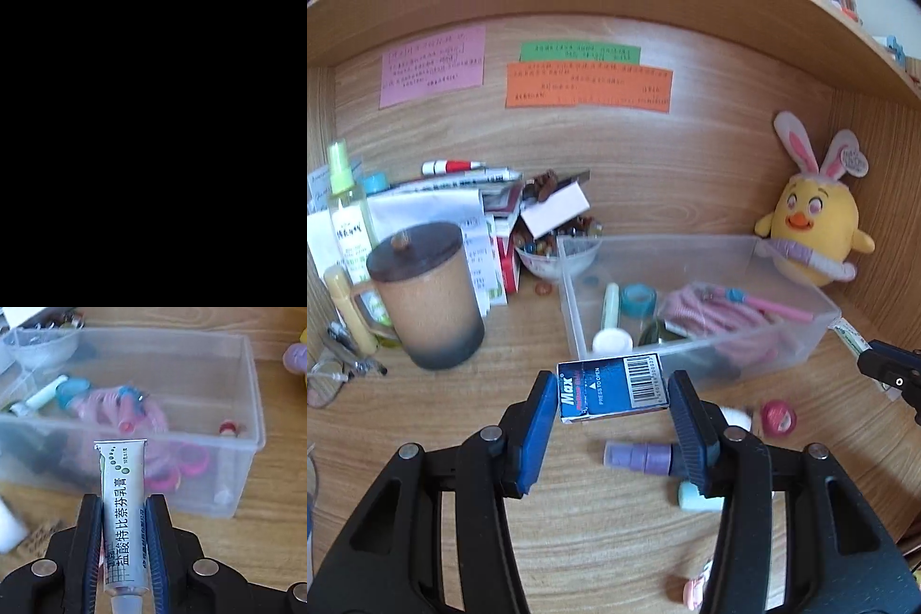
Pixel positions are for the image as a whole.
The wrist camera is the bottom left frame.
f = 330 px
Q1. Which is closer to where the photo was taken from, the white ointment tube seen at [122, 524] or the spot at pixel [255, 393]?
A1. the white ointment tube seen at [122, 524]

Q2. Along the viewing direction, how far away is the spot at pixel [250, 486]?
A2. 25.0 cm

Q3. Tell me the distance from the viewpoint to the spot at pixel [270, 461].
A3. 27.0 cm

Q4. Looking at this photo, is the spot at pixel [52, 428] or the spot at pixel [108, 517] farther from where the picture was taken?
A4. the spot at pixel [52, 428]

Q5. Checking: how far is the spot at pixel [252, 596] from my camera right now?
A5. 7.3 cm

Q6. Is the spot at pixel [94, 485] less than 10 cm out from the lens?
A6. no

